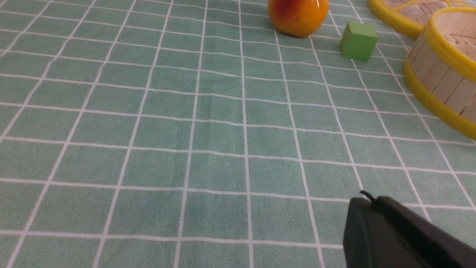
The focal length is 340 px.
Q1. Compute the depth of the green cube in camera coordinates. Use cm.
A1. approx. 43.7cm

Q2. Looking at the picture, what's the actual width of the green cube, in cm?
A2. approx. 4.4cm

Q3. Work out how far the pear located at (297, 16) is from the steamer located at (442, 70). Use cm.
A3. approx. 17.9cm

